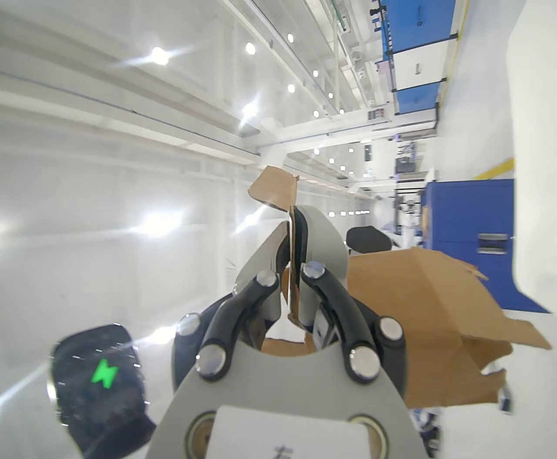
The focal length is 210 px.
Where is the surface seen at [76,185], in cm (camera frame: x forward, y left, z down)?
(254.5, 279.8, -46.1)

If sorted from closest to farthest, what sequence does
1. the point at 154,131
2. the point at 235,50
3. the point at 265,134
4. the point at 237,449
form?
the point at 237,449 → the point at 154,131 → the point at 235,50 → the point at 265,134

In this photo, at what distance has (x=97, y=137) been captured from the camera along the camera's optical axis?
2.690 metres

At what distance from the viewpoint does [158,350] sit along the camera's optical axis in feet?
10.259

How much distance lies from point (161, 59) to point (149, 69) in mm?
239

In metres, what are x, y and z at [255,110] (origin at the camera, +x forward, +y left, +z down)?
(4.443, 0.667, -2.356)

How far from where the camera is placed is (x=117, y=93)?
2666 mm

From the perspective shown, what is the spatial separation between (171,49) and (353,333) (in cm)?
416.3

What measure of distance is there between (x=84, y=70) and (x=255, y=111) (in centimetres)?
287.6

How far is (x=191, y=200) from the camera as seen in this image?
3.797 metres

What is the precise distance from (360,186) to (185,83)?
5.915 metres

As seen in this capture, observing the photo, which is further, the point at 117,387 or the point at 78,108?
the point at 78,108

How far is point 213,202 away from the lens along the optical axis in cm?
414.6

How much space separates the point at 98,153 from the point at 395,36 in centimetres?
508.7

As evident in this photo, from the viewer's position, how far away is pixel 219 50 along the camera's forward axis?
11.369 ft

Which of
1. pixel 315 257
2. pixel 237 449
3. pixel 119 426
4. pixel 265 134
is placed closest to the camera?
pixel 237 449

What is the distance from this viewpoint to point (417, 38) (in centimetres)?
349.4

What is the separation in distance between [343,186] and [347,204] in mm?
658

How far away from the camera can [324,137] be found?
16.883 ft

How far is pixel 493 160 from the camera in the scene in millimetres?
2349

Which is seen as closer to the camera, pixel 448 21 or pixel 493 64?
pixel 493 64

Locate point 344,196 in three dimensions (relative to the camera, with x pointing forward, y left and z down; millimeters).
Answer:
(7687, -2129, -860)
